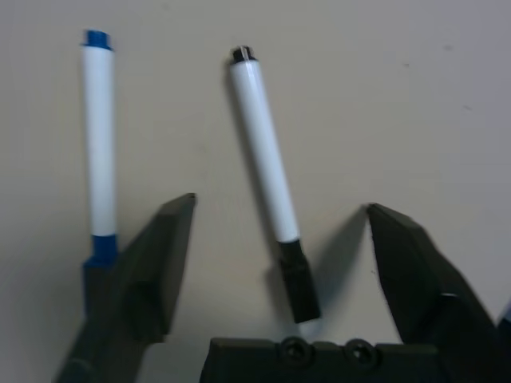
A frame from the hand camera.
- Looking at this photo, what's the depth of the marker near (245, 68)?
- The marker near (245, 68) sits about 11.7 cm away.
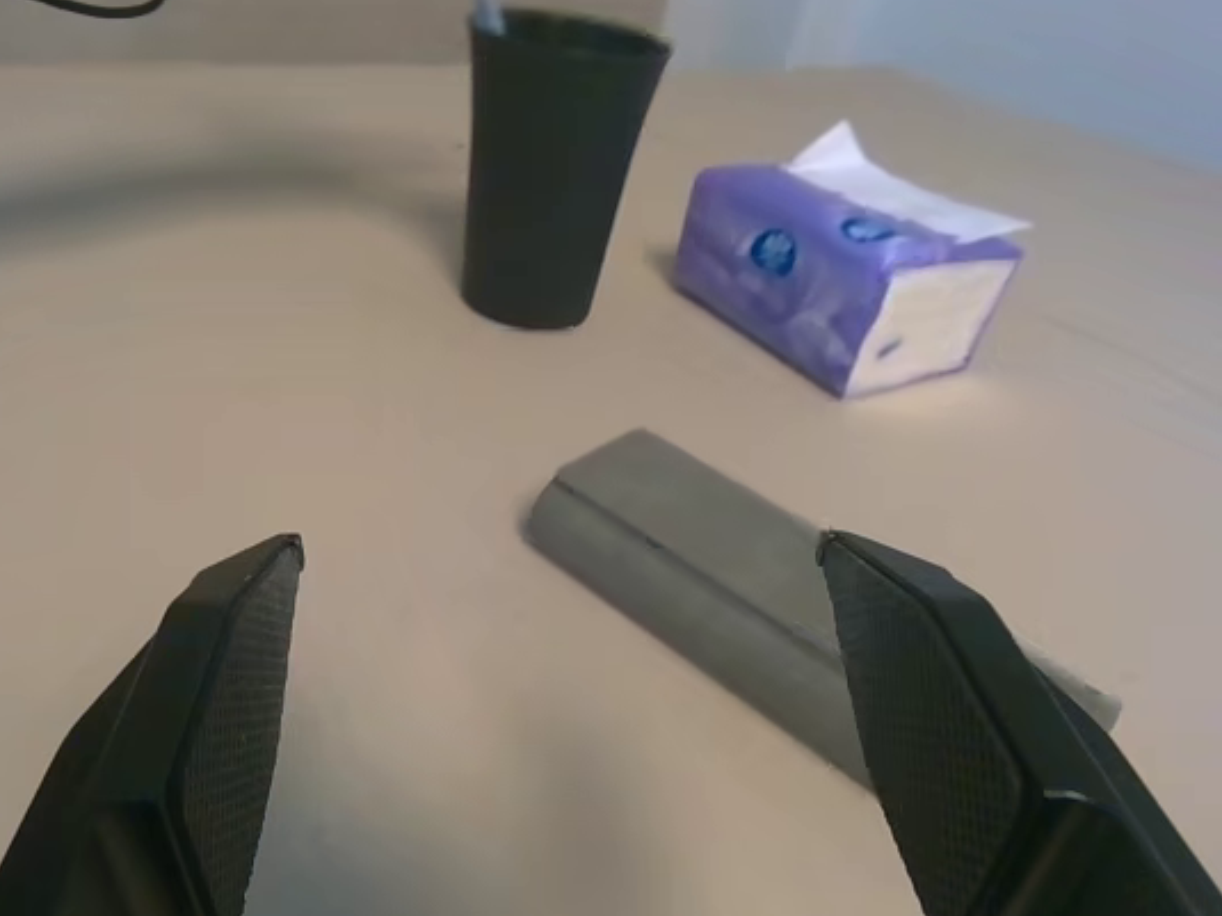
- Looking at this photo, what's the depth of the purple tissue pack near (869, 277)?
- The purple tissue pack near (869, 277) sits about 35.4 cm away.
